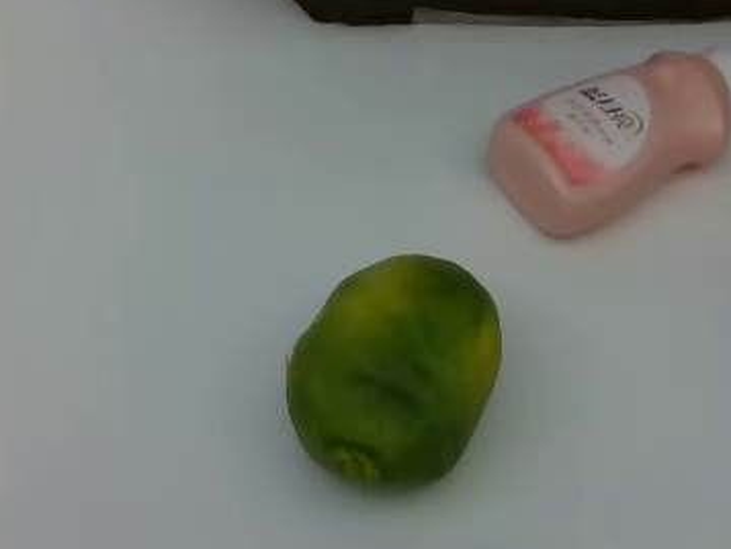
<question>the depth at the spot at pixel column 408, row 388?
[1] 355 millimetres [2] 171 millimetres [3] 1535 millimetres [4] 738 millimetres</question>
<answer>[1]</answer>
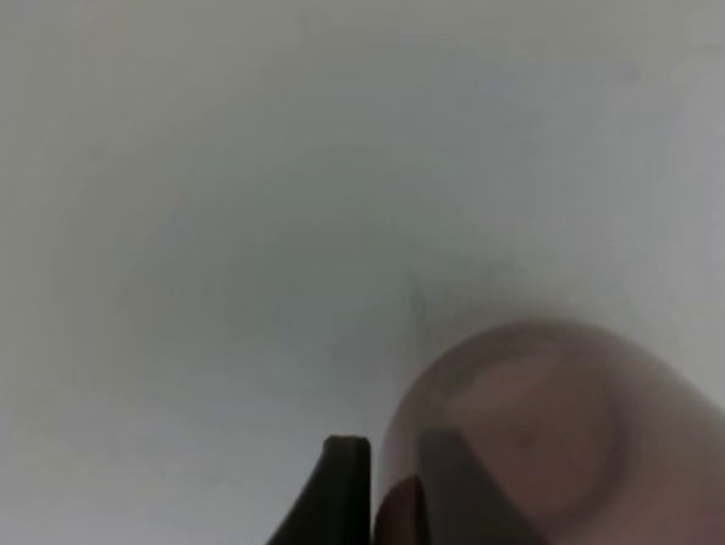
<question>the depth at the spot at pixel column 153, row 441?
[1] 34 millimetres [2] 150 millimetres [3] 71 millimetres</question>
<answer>[2]</answer>
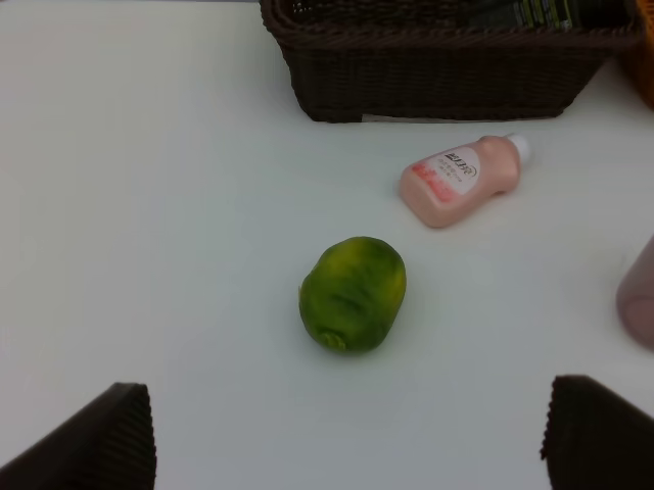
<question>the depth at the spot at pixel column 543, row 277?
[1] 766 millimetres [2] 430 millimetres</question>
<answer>[2]</answer>
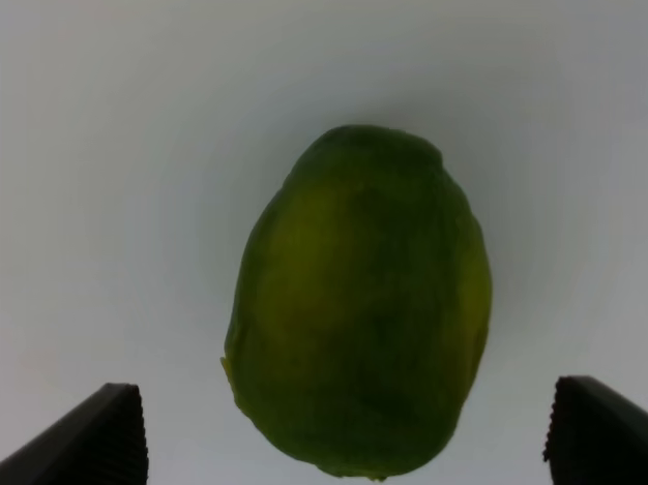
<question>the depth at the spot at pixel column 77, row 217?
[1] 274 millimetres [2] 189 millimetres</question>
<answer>[2]</answer>
